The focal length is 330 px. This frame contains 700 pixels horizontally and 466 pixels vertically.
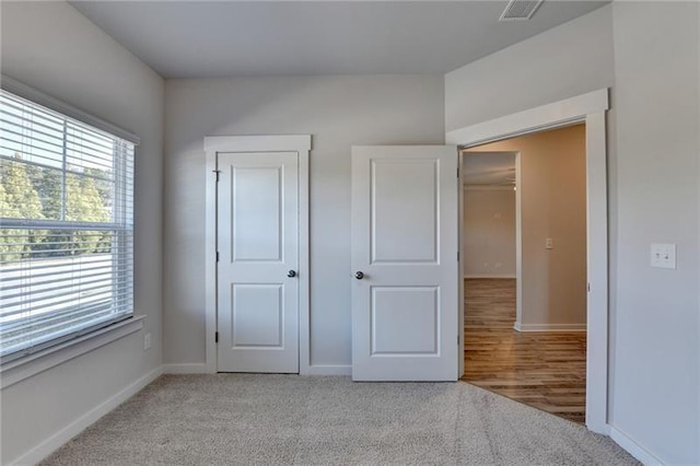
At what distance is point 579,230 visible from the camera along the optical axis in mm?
4160

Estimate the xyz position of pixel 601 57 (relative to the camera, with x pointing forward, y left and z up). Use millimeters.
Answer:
(2064, -1550, 1084)

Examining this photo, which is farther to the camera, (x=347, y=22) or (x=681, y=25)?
(x=347, y=22)

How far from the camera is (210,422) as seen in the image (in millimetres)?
2152

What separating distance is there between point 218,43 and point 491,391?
3.30 metres

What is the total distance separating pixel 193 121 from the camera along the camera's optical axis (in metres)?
2.95

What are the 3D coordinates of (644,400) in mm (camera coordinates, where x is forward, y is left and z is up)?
(1803, -1589, -905)

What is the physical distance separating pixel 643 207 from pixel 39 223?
328 centimetres

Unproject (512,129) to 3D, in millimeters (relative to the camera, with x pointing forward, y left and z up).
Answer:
(2447, -1189, 756)

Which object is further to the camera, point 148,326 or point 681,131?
point 148,326

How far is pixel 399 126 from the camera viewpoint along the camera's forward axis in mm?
2891

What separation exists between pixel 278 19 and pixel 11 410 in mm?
2587

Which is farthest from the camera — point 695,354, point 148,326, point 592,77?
point 148,326

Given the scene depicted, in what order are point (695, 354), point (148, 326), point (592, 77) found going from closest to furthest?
point (695, 354), point (592, 77), point (148, 326)

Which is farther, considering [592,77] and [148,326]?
[148,326]

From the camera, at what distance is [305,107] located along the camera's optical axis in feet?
9.57

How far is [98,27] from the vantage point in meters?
2.22

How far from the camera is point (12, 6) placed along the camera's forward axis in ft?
5.54

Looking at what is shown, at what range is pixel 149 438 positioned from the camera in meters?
1.99

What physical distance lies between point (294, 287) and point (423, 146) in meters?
1.61

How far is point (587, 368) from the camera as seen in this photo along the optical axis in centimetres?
214

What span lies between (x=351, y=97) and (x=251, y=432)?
2619 millimetres

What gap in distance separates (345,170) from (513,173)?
5.39 metres
